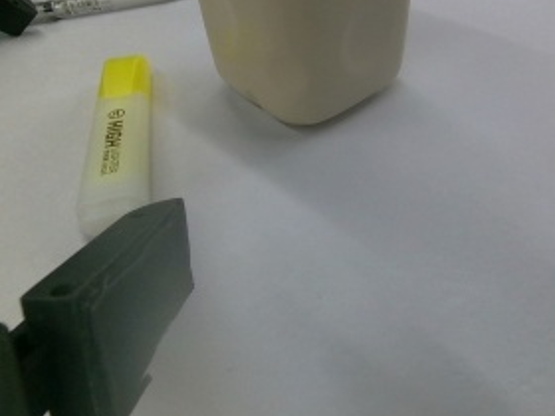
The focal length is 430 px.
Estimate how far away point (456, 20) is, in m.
0.29
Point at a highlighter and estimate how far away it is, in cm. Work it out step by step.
Position in the image: (113, 193)
Endpoints: (90, 146), (147, 146)
Span in the image = 147 − 90 = 57 px
Actual span ≈ 2.3 cm
Depth = focal length × actual span / span in the image = 430 × 2.3 / 57 = 17.4 cm
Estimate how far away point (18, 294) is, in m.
0.15
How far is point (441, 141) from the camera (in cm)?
20.1
